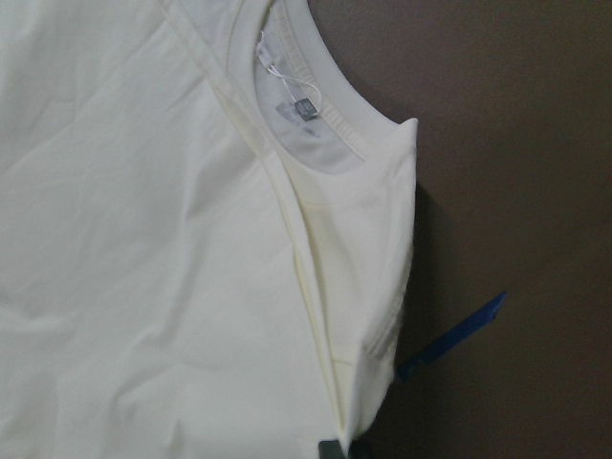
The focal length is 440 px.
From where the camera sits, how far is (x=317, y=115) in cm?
29.9

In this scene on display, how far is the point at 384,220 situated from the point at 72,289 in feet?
0.816

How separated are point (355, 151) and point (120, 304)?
0.205 metres

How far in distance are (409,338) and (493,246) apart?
0.079 m

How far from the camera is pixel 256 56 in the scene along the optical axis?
12.13 inches

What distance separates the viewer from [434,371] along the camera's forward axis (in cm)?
28.4

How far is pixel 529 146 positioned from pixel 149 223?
0.263 m

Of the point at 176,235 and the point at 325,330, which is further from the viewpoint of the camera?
the point at 176,235

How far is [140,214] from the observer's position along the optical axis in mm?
327

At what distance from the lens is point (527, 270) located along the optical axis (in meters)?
0.273

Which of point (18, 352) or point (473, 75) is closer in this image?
point (473, 75)

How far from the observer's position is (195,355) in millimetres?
319

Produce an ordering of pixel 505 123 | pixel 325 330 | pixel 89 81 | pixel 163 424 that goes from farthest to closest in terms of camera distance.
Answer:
pixel 89 81 → pixel 163 424 → pixel 505 123 → pixel 325 330

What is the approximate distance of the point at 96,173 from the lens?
1.098 feet

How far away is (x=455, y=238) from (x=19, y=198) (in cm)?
33.0

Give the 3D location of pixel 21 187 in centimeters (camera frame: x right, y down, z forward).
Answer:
(-22.6, -3.2, 34.8)

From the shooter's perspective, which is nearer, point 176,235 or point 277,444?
point 277,444

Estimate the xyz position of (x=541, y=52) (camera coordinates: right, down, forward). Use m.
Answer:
(0.145, -0.109, 0.273)

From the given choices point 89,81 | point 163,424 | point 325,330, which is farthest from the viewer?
point 89,81

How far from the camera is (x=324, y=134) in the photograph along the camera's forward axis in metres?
0.298

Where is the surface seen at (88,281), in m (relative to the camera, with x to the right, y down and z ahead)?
(-0.166, 0.041, 0.336)

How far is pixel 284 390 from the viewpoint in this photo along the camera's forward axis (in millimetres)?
292

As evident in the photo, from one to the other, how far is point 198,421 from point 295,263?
0.129 meters
